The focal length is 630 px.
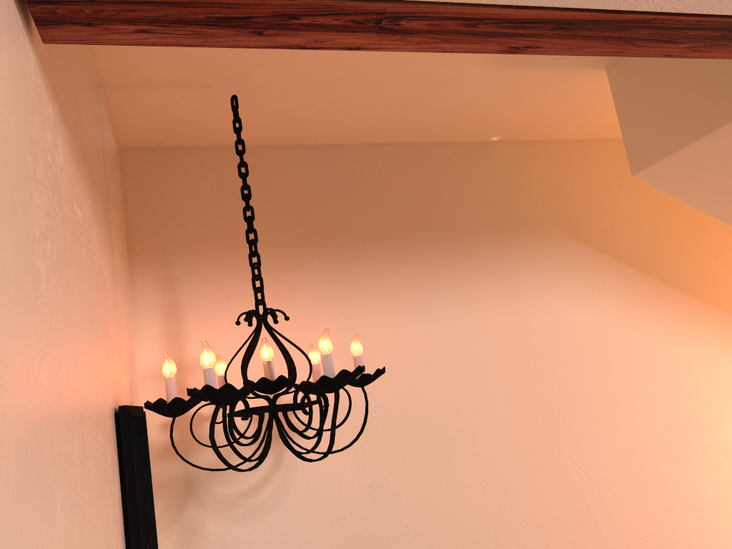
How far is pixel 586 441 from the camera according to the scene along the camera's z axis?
232cm

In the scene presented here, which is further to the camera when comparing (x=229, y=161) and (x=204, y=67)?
(x=229, y=161)

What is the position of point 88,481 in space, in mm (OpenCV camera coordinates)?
(-419, 274, 955)

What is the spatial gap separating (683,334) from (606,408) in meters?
0.47

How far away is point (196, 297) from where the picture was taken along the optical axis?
2069 mm

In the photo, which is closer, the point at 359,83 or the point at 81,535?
the point at 81,535

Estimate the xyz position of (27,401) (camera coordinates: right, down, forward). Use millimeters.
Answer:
(-352, 106, 658)

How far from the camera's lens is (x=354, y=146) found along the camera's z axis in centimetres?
234

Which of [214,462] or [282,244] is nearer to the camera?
[214,462]

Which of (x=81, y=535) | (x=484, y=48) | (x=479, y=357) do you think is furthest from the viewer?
(x=479, y=357)

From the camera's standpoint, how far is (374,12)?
3.07 feet

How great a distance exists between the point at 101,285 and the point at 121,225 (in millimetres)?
663

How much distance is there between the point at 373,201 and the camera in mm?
2304

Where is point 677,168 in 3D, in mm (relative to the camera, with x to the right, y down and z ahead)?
(895, -378, 1821)

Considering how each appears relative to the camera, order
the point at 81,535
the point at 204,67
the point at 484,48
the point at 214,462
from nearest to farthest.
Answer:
the point at 81,535
the point at 484,48
the point at 204,67
the point at 214,462

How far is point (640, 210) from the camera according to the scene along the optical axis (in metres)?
2.59

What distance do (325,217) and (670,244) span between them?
143 cm

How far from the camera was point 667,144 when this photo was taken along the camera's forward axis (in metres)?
1.79

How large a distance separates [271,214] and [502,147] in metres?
0.97

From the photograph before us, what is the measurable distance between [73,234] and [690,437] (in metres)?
2.31

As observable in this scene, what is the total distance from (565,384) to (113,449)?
1647mm

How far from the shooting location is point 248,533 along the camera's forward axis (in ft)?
6.52

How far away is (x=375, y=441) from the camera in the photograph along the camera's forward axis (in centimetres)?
213
